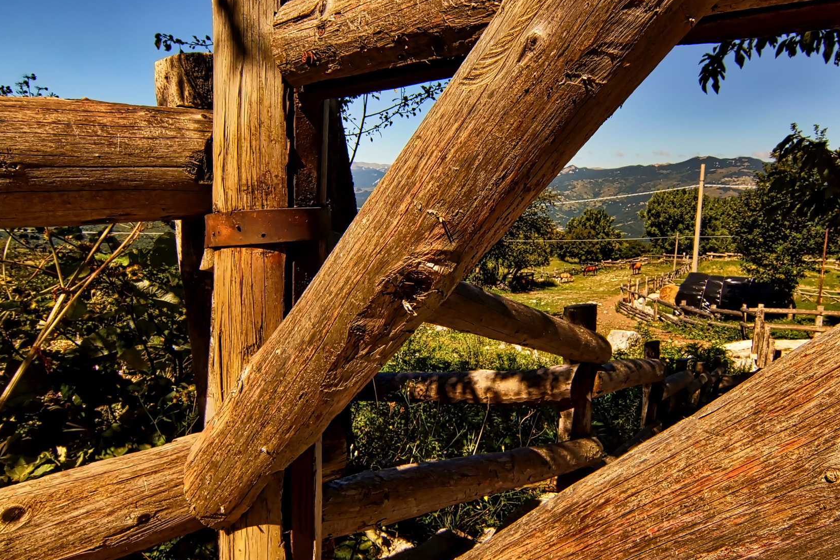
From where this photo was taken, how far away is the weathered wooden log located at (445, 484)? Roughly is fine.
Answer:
about 246 centimeters
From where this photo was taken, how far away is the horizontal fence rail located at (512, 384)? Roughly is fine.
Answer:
about 291 centimeters
